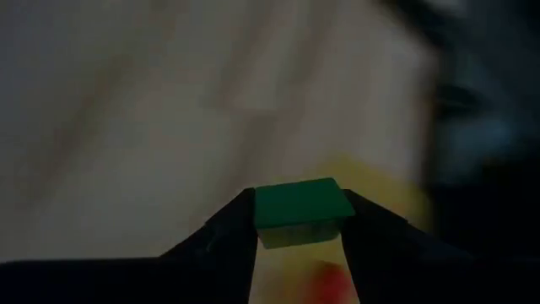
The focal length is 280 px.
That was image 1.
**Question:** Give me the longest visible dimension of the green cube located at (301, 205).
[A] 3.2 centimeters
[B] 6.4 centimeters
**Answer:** [A] 3.2 centimeters

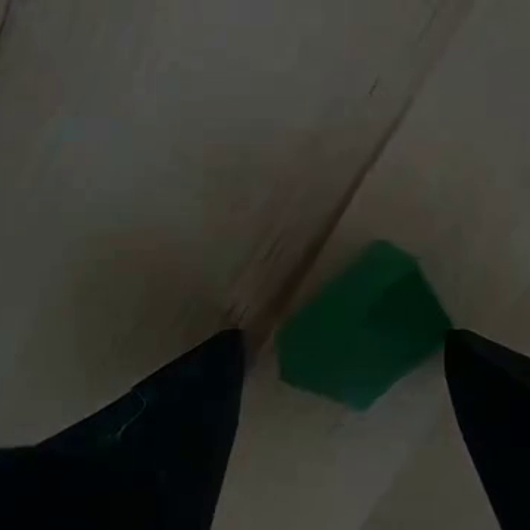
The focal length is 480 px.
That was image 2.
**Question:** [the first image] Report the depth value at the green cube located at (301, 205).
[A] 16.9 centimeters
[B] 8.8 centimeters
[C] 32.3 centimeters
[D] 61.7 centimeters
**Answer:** [B] 8.8 centimeters

